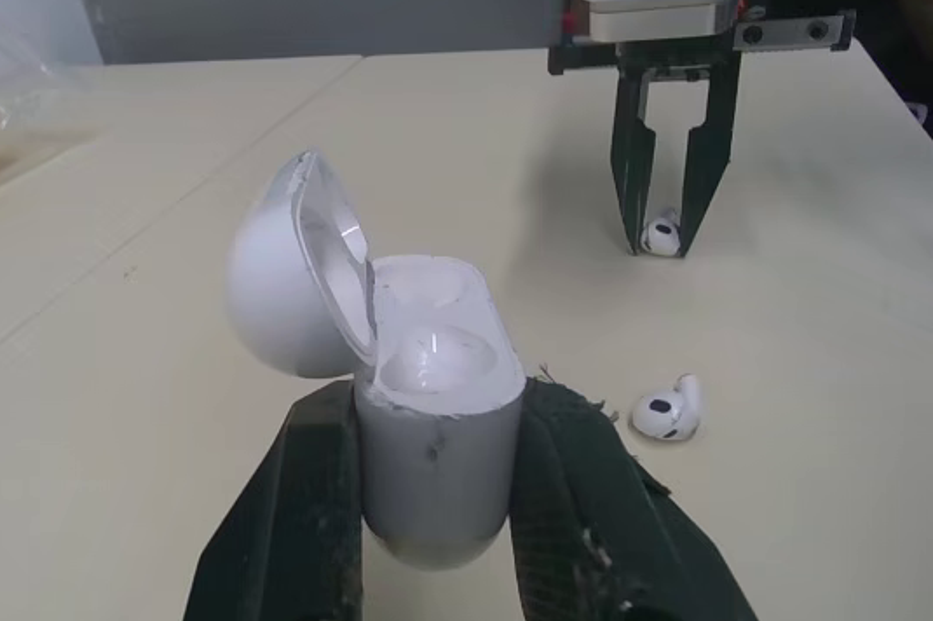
If the white earbud @ (667, 414) were slid sideways to the nearer side edge of the photo, which edge would it reach, left or right?
Answer: Right.
Splitting the image with a vertical line between the white earbud @ (667, 414) and the lid, is the lid in the left or right part?
Answer: Left.
Calling sorted(objects, key=lambda o: o.y) on pixel coordinates with y pointing down, which is last, the lid or the white earbud @ (667, 414)?
Answer: The white earbud.
Suppose two grippers wait at opposite side edges of the image. Which one, right or left, has the longer reach to the lid?
Answer: Right.
